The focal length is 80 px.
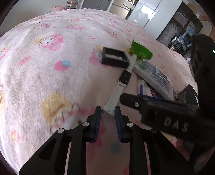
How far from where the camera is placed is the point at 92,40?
8.91 inches

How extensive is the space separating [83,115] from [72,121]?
0.053 feet

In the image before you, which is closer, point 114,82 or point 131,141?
point 131,141

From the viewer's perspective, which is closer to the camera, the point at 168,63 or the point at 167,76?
the point at 167,76

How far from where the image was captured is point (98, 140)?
9.1 centimetres

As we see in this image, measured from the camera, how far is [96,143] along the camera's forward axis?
0.288ft

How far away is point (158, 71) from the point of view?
27.5 centimetres

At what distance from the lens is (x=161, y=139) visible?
0.048 metres

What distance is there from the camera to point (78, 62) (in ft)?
0.499

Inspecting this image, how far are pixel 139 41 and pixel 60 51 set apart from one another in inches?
20.32

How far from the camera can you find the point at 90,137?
0.061 metres

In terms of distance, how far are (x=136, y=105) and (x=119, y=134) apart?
1.70 inches

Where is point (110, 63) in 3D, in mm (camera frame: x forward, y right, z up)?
(188, 7, 57)

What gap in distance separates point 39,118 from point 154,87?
25.7 cm

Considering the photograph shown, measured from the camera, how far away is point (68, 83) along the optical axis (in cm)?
11.9

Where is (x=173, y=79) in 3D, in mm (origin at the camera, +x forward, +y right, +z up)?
(401, 429, 51)

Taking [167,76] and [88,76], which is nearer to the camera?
[88,76]

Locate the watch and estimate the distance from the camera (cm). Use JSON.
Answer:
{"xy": [125, 78], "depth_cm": 18.0}
